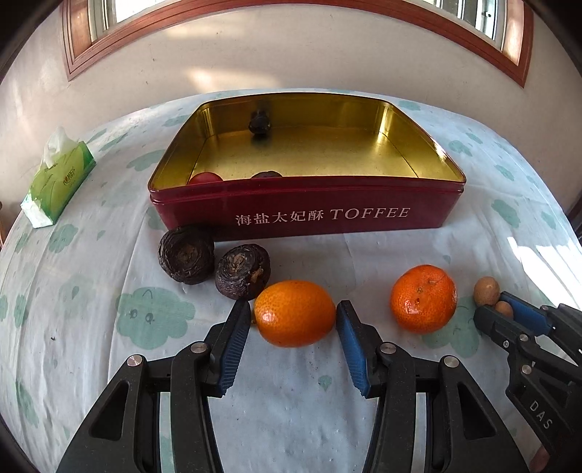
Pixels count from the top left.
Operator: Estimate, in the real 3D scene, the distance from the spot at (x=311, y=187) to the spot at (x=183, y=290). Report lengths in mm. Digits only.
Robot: 104
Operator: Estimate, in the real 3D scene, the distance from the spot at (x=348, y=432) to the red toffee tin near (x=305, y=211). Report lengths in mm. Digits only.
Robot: 133
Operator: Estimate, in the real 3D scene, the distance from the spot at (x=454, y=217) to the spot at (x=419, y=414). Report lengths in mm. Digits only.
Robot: 172
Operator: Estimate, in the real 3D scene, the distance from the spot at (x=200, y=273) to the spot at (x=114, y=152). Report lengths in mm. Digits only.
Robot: 332
